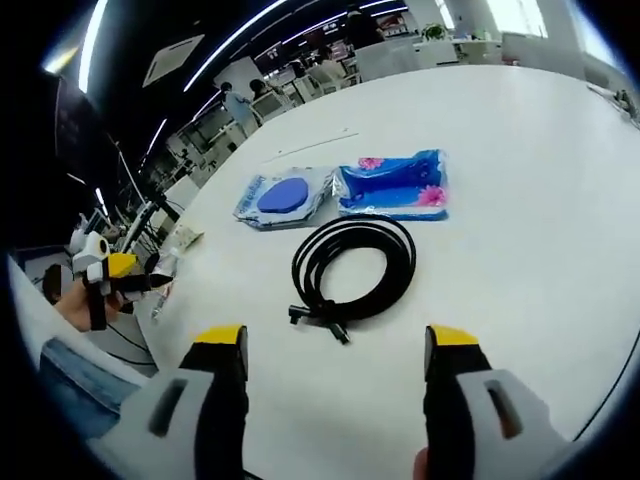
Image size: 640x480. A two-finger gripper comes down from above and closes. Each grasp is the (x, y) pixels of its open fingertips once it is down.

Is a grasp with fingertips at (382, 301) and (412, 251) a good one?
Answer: No

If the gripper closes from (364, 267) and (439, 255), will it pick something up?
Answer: Yes

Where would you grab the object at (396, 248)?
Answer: [[366, 260], [396, 340]]

